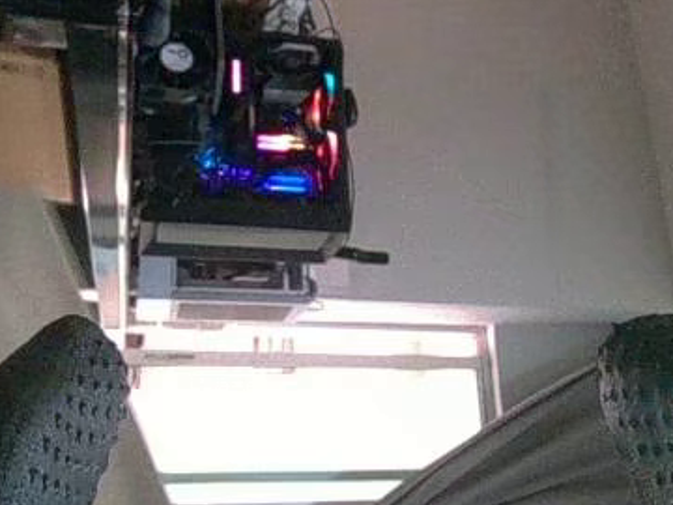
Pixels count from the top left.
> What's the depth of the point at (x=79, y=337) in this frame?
9 cm.
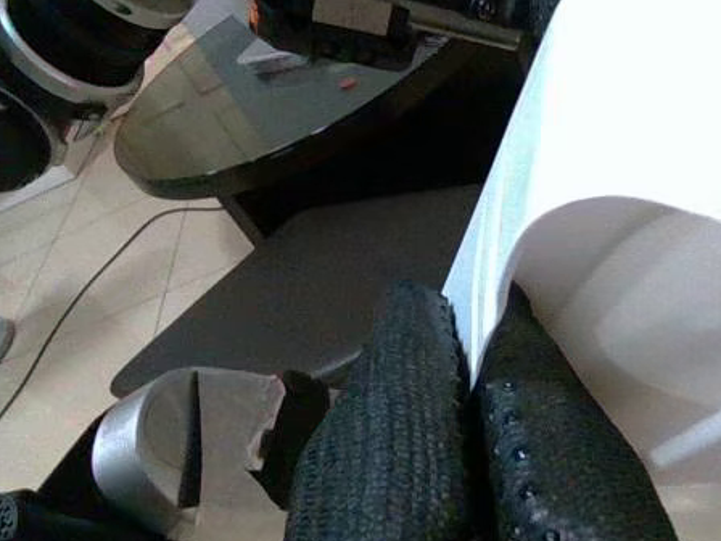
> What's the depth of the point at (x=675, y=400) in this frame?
8 cm.
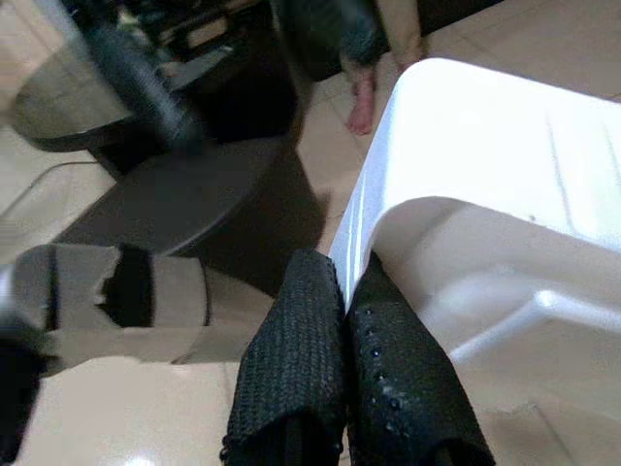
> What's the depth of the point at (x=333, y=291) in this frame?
7 cm.
